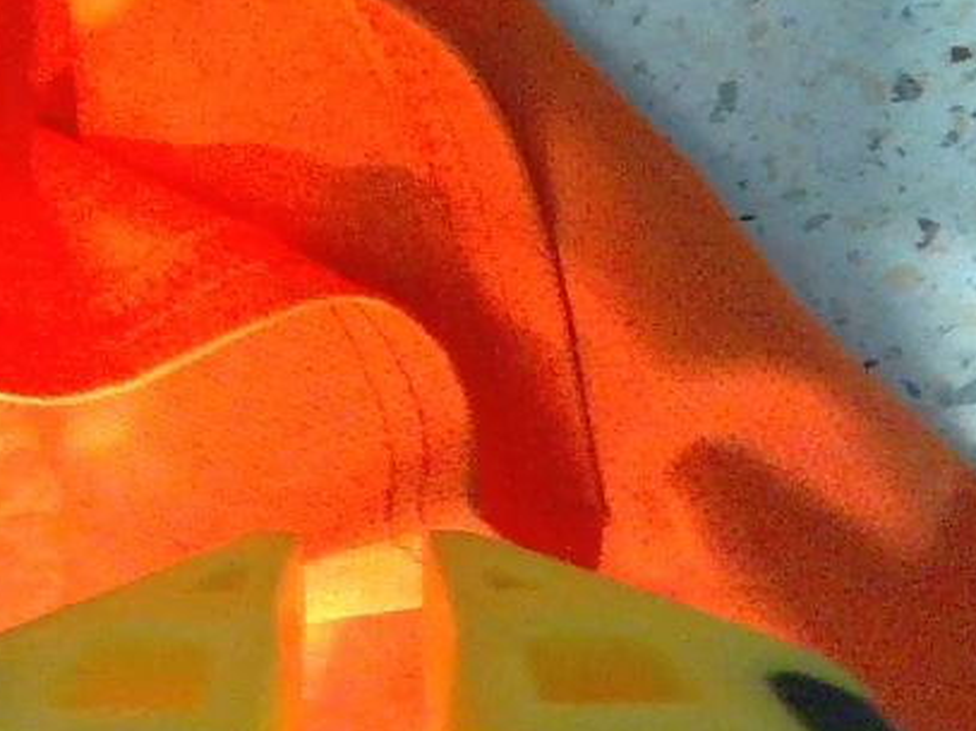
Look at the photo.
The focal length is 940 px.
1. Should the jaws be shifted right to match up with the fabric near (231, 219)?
No
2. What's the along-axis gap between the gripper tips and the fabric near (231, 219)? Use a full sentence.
Ignoring sideways offset, the fabric near (231, 219) is ahead of the fingertips along the gripper's axis by 2.0 in.
